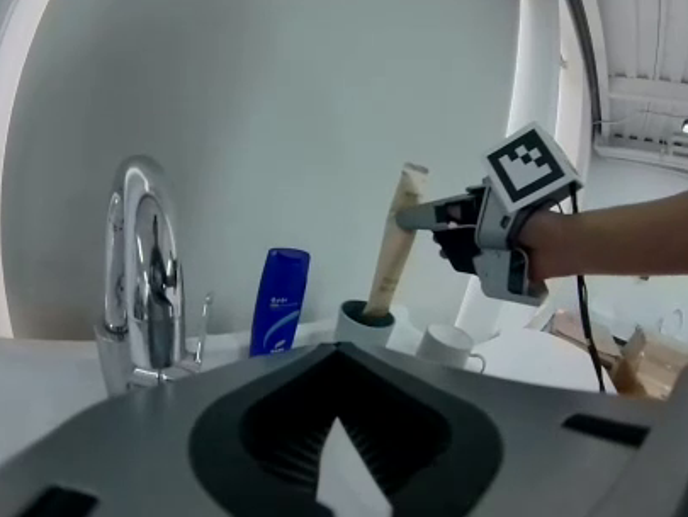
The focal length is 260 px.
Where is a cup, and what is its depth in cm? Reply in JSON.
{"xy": [364, 330], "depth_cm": 31.1}
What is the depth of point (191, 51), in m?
0.314
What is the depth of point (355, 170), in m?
0.549
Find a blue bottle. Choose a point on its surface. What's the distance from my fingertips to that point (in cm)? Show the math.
Where the fingertips would meet: pixel (349, 340), depth ≈ 11.0 cm
Blue bottle: pixel (282, 303), depth ≈ 26.6 cm
Ahead = object depth - fingertip depth = 26.6 - 11.0 = 15.6 cm
Right of the fingertips ≈ -6.0 cm
Down from the fingertips ≈ 3.3 cm
Straight-line distance = √(ahead² + right² + down²) = √(15.6² + (-6.0)² + 3.3²) = 17.0 cm
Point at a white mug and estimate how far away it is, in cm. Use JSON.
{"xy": [454, 344], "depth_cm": 36.3}
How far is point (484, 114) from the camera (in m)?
0.833
